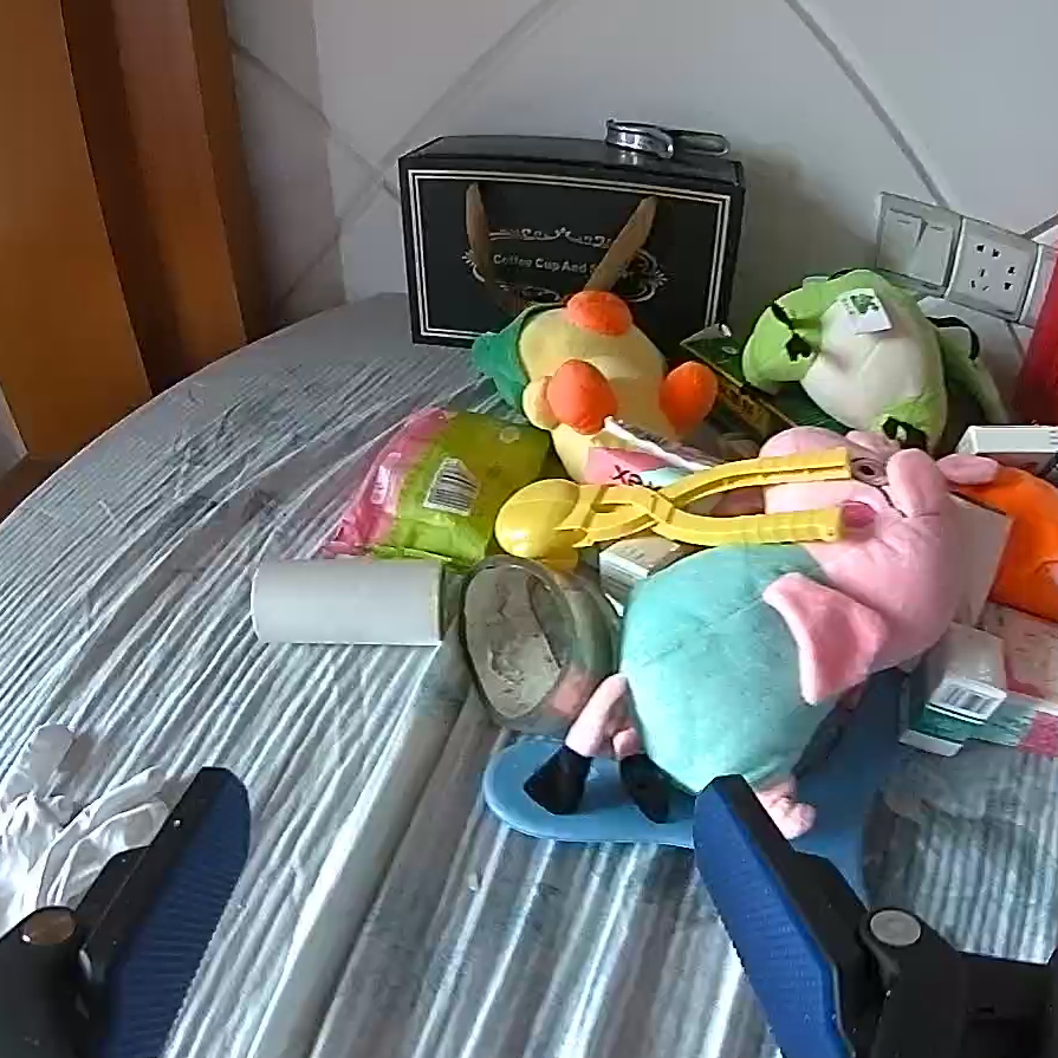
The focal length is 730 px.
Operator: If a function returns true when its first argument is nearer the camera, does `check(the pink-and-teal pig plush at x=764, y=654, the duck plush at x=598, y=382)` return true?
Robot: Yes.
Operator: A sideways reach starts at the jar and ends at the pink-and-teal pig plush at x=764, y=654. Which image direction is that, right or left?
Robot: Right.
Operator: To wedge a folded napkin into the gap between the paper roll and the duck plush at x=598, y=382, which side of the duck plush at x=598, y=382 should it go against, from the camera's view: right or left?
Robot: Left.
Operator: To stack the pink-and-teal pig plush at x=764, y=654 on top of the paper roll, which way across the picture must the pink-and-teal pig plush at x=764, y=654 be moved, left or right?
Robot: Left.
